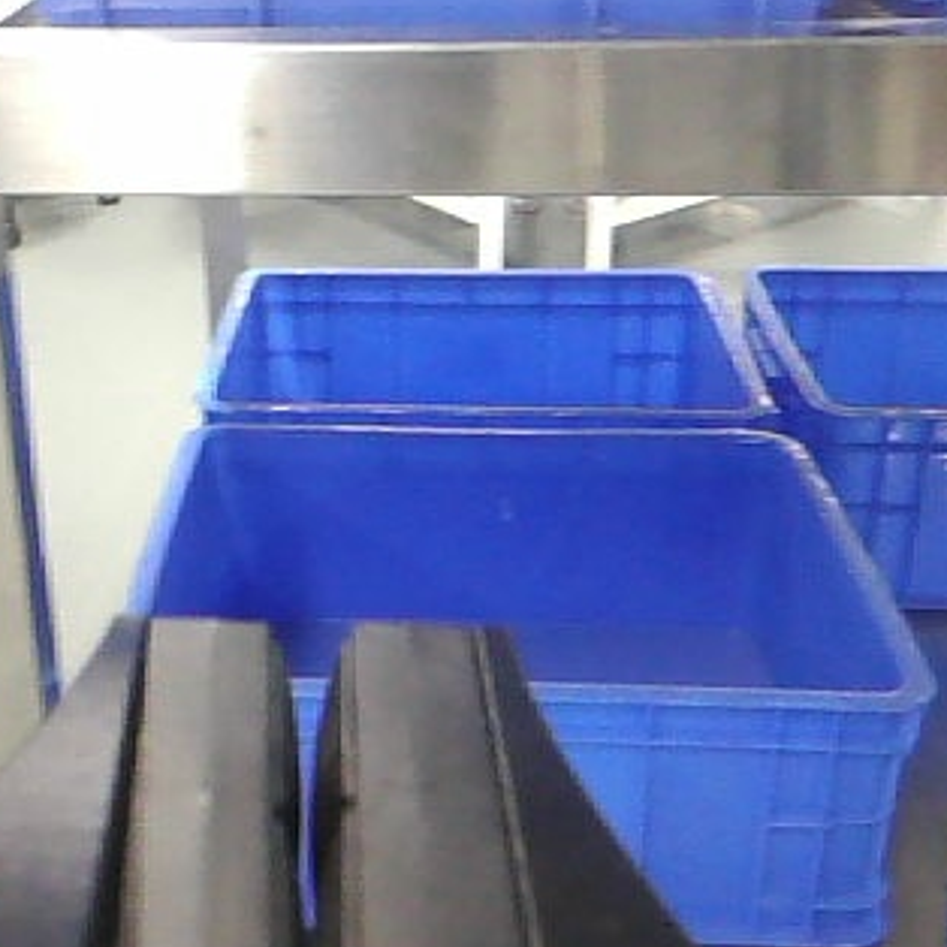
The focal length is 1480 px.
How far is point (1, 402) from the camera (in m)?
0.644
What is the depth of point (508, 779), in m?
0.092
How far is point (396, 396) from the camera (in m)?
1.334
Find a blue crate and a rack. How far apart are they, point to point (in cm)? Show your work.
Blue crate: pixel (752, 788), depth ≈ 76.7 cm
Rack: pixel (1, 110), depth ≈ 59.0 cm
Gap in the image plane ≈ 47.6 cm
Depth gap = 76.7 − 59.0 = 17.7 cm
Distance = √(gap in the image plane² + depth gap²) = √(47.6² + 17.7²) = 50.8 cm
